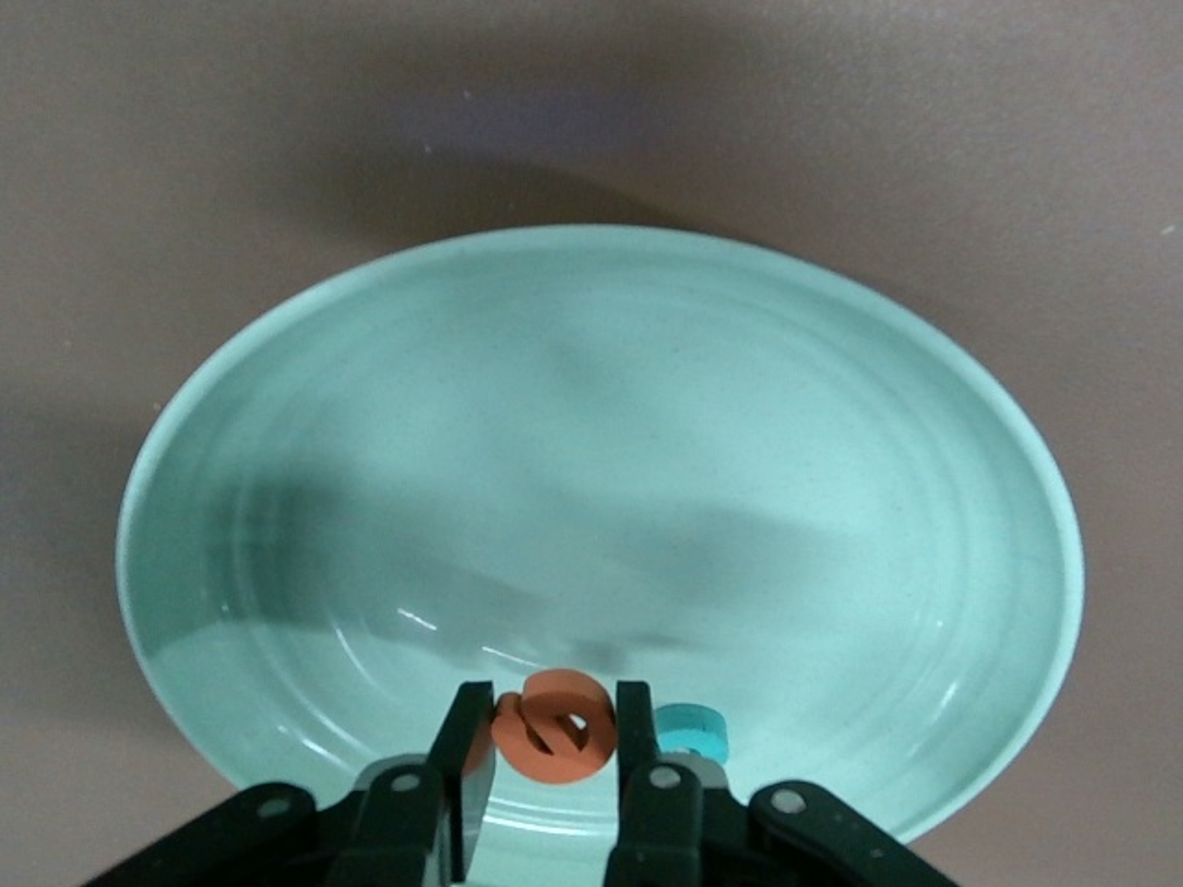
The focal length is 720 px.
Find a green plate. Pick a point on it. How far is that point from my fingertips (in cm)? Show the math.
Where the fingertips would meet: at (552, 722), depth ≈ 16.4 cm
Green plate: at (610, 444), depth ≈ 14.6 cm
Ahead = object depth - fingertip depth = 14.6 - 16.4 = -1.8 cm
Right of the fingertips ≈ 1.3 cm
Down from the fingertips ≈ -6.4 cm
Distance = sqrt(ahead^2 + right^2 + down^2) = sqrt((-1.8)^2 + 1.3^2 + (-6.4)^2) = 6.8 cm
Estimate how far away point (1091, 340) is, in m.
0.138
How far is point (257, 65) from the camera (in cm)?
11.6
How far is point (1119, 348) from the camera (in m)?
0.139
